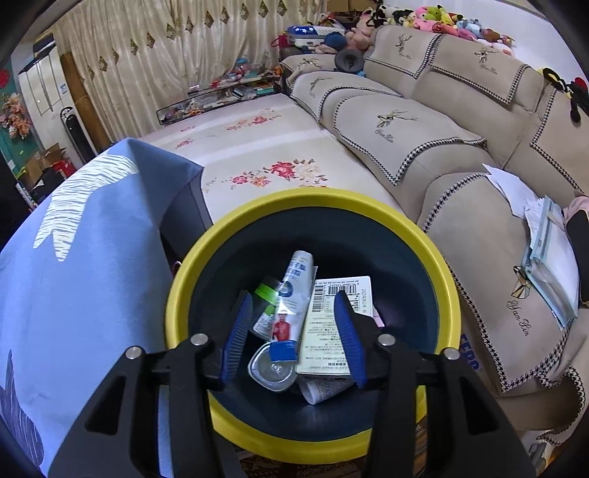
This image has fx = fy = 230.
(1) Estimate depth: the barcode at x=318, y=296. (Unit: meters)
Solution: It's 0.233 m away.
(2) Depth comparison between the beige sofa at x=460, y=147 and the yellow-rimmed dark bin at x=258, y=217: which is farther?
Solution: The beige sofa sits farther back.
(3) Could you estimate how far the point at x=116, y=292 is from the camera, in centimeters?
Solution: 12.1 cm from the camera.
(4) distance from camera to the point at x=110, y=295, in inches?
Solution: Roughly 4.7 in from the viewpoint.
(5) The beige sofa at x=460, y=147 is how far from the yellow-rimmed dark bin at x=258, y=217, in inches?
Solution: About 33.2 in.
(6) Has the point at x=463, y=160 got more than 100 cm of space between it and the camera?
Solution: No.
